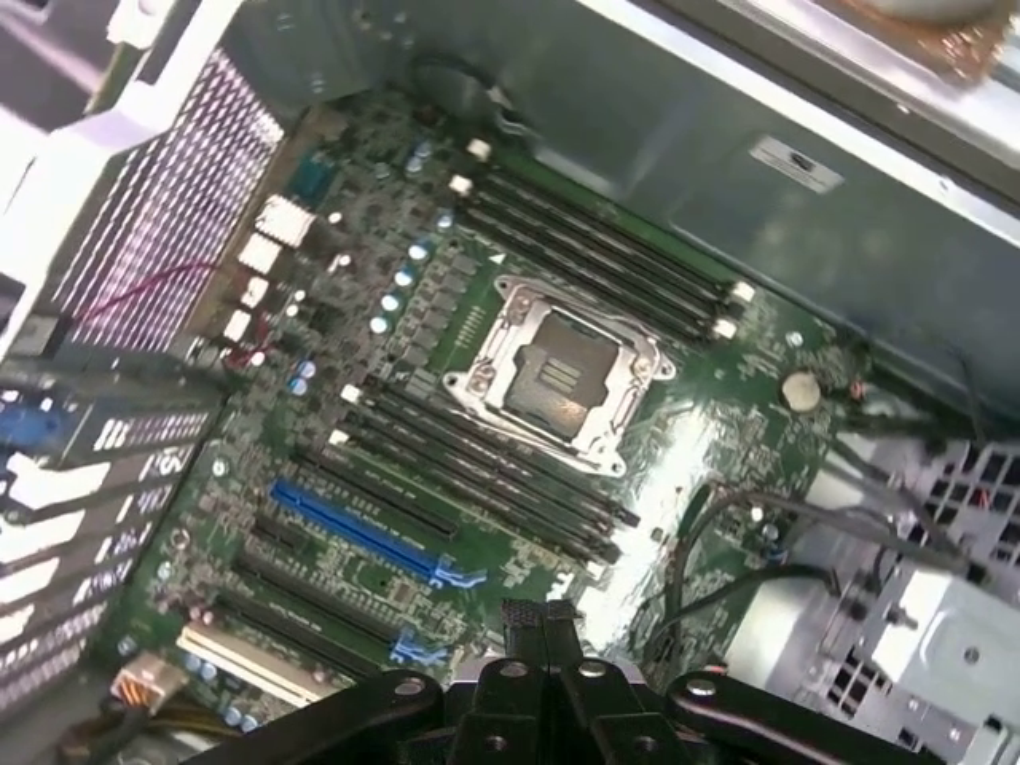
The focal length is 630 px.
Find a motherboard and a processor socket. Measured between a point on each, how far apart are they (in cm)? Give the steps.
Motherboard: at (494, 378), depth ≈ 31.4 cm
Processor socket: at (561, 373), depth ≈ 31.9 cm
Gap in the image plane ≈ 3.4 cm
Depth gap = 31.9 - 31.4 = 0.5 cm
Straight-line distance = sqrt(gap in the image plane^2 + depth gap^2) = sqrt(3.4^2 + 0.5^2) = 3.4 cm
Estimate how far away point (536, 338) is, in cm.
31.6
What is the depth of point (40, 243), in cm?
16.6
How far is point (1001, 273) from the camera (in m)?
0.200
